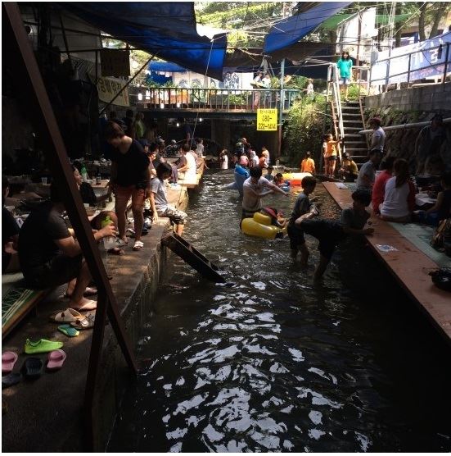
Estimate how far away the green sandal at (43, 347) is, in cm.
346.3
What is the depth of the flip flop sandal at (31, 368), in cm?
316.4
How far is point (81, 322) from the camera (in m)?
3.89
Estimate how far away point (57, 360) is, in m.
3.30
